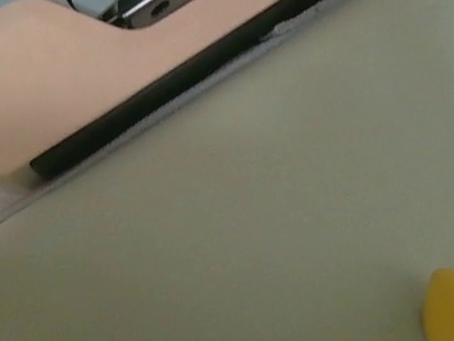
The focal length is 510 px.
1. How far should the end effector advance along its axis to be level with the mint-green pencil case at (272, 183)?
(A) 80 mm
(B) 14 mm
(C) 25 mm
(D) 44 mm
B
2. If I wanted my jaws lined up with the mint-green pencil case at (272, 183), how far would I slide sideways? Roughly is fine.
Right 19 mm
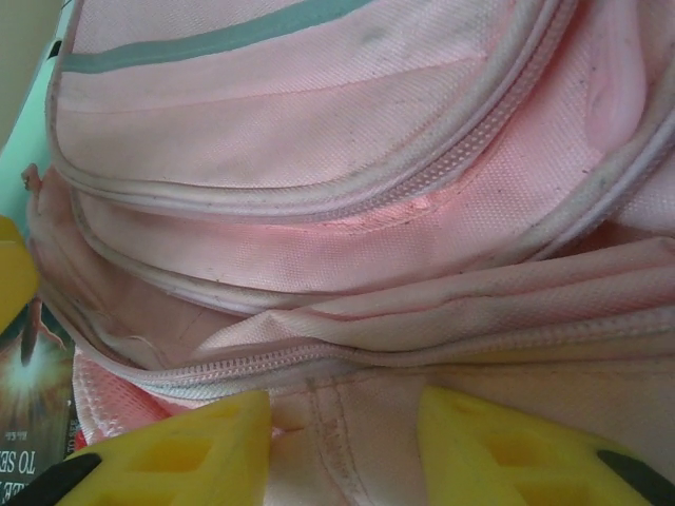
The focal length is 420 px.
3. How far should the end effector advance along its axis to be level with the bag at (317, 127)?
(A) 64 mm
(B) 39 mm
B
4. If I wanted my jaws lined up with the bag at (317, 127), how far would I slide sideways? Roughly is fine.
Left 7 mm
